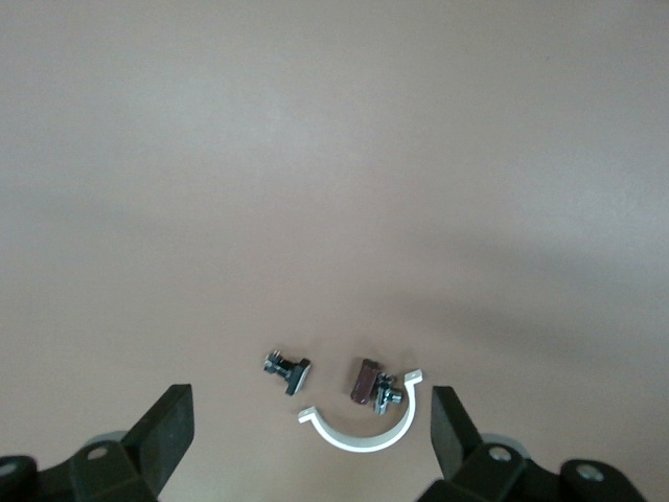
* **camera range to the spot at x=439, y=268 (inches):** 23
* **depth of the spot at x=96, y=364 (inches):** 26
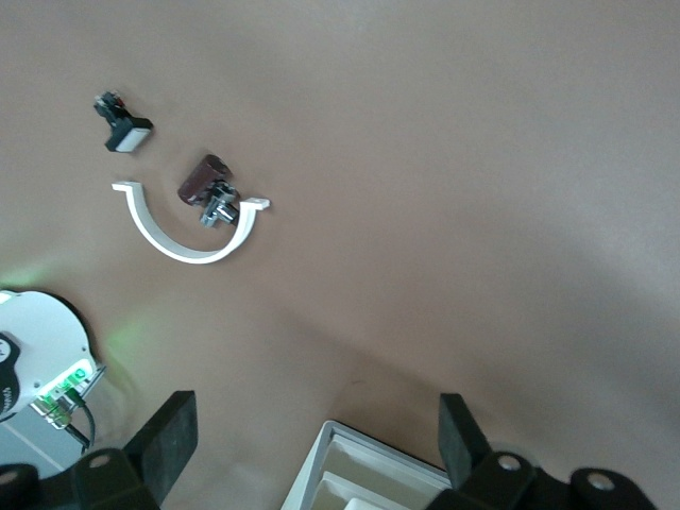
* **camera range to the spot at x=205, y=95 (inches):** 18
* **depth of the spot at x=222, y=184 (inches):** 19
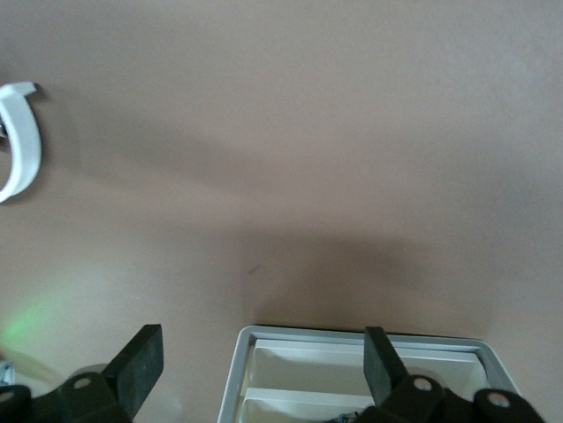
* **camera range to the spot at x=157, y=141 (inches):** 13
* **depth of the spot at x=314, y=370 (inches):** 15
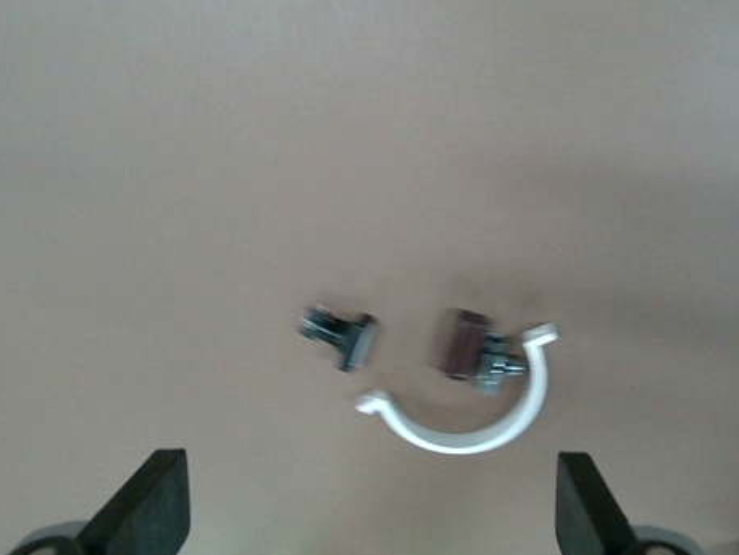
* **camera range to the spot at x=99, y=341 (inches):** 26
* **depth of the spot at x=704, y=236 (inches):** 21
